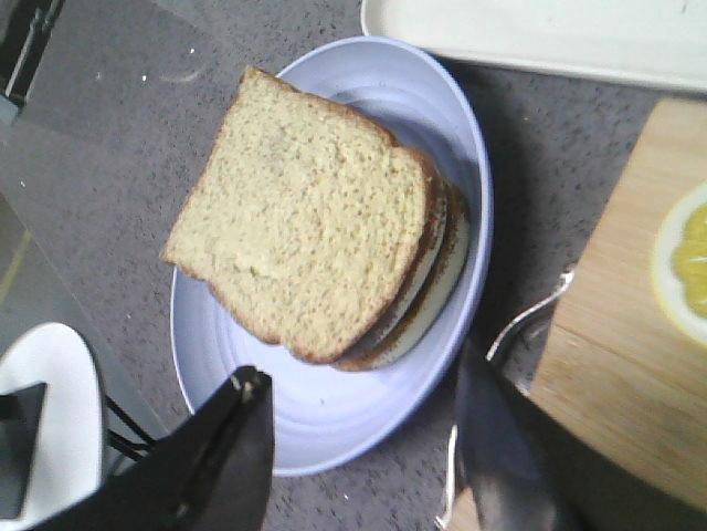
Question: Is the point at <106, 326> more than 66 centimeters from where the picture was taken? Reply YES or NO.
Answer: NO

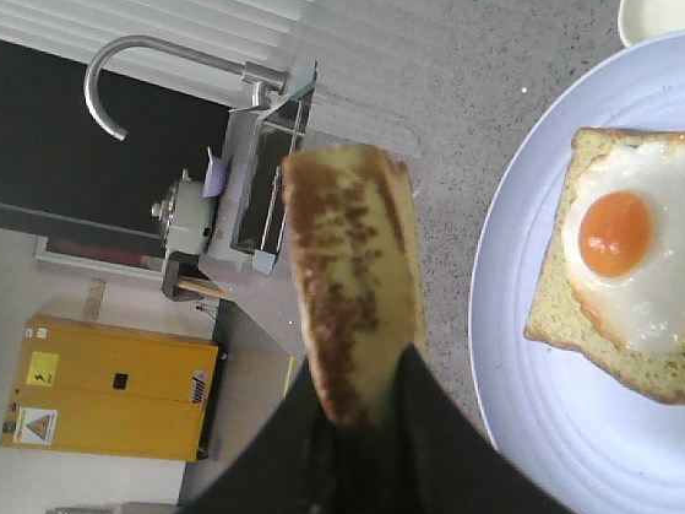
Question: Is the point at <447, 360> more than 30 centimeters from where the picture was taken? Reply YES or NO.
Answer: YES

